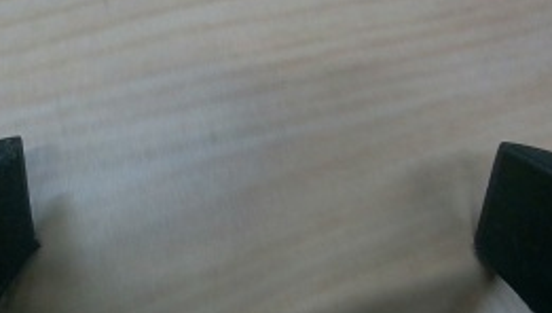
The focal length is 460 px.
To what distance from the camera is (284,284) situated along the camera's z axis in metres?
0.095

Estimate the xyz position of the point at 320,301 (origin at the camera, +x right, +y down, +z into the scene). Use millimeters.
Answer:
(8, 29, 95)

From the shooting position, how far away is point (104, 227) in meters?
0.094

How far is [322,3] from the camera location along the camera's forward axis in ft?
0.410

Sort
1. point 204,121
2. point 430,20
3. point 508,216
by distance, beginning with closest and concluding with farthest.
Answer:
point 508,216 < point 204,121 < point 430,20

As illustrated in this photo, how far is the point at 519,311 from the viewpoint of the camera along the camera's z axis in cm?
10.0

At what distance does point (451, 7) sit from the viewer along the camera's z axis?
13.0 cm

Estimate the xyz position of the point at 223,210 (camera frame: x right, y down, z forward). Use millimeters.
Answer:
(-12, 12, 99)

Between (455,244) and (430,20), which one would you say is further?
(430,20)

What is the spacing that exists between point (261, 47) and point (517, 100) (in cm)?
6.4

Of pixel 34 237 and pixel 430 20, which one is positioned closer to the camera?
pixel 34 237

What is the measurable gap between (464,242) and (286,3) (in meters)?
0.072

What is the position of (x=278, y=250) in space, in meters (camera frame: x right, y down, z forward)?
(0.000, 0.020, 0.097)

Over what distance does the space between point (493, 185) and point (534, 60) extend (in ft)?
0.181

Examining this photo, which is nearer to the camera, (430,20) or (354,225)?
(354,225)

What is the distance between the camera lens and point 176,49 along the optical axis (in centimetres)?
11.3

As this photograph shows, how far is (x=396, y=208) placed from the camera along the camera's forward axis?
0.344 ft

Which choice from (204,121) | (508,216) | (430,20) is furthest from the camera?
(430,20)

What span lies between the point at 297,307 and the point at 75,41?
0.083m

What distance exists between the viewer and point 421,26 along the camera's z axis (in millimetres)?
126

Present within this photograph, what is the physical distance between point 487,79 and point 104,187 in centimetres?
9.6

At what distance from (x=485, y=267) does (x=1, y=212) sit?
0.095m

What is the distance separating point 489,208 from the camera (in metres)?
0.089
